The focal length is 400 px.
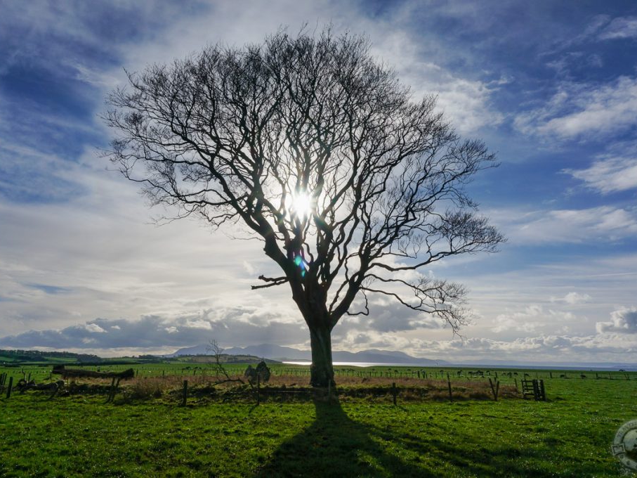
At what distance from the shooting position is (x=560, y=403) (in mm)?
30721

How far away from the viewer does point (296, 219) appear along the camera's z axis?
87.8 ft

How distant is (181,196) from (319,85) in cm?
1166

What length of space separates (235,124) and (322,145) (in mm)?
5733

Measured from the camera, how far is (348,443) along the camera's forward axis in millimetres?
15080

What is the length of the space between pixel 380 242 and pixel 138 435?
19046 millimetres

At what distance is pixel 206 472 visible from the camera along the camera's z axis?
40.1 feet

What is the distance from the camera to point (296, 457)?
13.6 m

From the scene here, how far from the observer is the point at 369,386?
28.6 m

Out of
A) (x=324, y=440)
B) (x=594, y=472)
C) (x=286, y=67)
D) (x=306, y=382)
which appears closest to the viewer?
(x=594, y=472)

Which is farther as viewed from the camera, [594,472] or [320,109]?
[320,109]

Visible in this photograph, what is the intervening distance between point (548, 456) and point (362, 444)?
21.3 feet

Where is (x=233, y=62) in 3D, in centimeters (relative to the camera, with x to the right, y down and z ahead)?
(-503, -1040, 2336)

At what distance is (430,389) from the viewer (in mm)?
29946

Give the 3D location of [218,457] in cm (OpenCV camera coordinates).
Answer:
(-343, 748, 1356)

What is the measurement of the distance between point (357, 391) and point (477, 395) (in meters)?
9.82

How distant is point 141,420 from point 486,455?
15.2m

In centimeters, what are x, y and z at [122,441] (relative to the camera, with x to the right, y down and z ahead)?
(-754, 775, 1509)

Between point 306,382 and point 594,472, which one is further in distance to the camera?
point 306,382

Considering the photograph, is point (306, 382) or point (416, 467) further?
point (306, 382)

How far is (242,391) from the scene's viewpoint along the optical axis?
86.9 ft

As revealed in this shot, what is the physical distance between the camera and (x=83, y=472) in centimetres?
1182

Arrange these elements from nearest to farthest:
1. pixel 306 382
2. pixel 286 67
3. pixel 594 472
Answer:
1. pixel 594 472
2. pixel 286 67
3. pixel 306 382
